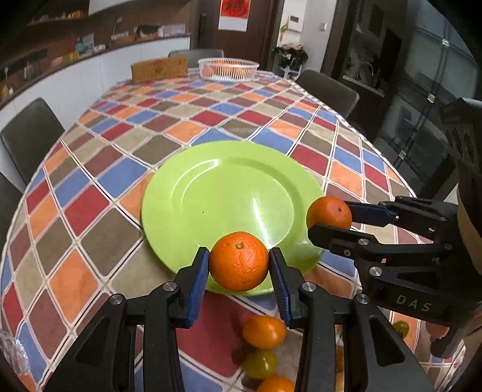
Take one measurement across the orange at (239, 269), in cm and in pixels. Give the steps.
True size ≈ 3.8 cm
Edges: (239, 231), (239, 292)
Size in the image = 292 − 231 = 61 px
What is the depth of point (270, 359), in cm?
10.4
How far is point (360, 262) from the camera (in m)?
0.090
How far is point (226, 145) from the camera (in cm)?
27.1
